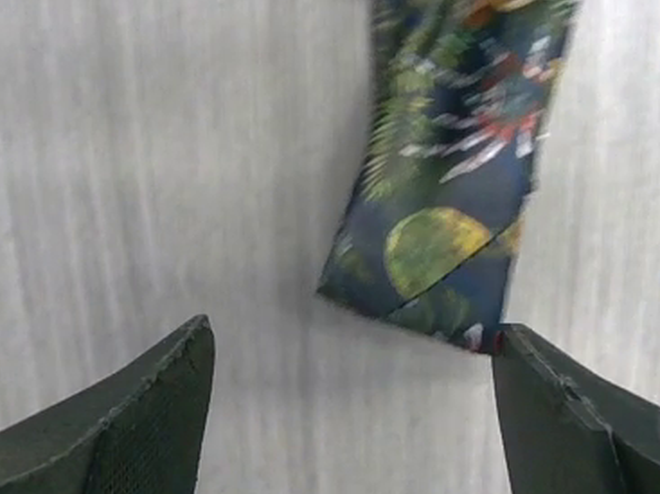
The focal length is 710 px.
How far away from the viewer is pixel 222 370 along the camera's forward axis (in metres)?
0.179

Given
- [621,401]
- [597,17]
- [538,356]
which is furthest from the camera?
[597,17]

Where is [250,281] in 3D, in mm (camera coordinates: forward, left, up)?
(173, 19, -8)

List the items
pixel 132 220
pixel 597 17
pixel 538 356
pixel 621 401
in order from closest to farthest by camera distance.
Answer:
pixel 621 401, pixel 538 356, pixel 597 17, pixel 132 220

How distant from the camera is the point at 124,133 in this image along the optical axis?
0.166 metres

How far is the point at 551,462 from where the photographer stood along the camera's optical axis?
10.5cm

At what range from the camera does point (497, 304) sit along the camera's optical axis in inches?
5.28

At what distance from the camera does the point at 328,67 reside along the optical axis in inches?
6.21

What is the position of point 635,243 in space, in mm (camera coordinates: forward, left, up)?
(162, -72, 1)

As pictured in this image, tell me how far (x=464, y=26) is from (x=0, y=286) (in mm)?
127

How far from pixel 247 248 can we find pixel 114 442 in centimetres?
8.4

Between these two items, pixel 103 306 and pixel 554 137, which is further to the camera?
pixel 103 306

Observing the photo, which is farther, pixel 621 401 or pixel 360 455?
pixel 360 455

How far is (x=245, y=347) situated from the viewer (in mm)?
177

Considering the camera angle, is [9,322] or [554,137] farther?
[9,322]

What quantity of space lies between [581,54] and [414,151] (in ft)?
0.159

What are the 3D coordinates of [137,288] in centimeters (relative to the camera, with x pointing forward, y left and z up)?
(17.6, 4.7, -1.0)

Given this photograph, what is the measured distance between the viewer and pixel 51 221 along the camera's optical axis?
17.3 centimetres

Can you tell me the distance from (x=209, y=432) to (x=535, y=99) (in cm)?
11.6

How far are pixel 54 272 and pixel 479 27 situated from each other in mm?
115

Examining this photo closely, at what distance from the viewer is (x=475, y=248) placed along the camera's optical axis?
133 millimetres

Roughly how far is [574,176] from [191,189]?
0.089 meters

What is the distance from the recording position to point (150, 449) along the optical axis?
0.106m
